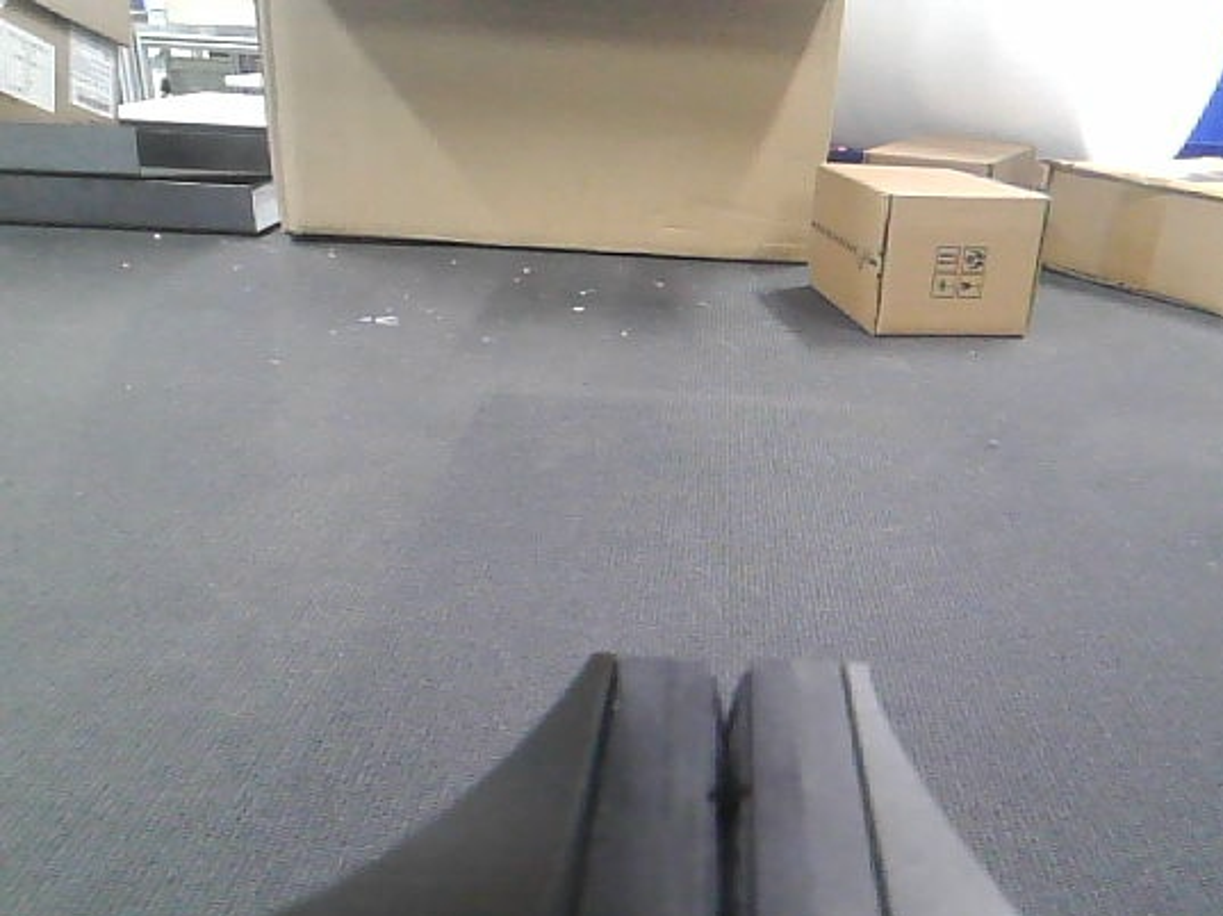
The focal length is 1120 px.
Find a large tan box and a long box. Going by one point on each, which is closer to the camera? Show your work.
Large tan box: pixel (654, 126), depth ≈ 91.4 cm
Long box: pixel (918, 249), depth ≈ 74.2 cm
Compare the depths: 74.2 < 91.4
Closer: long box
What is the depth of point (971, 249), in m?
0.748
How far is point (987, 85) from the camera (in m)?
1.048
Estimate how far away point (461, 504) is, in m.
0.485
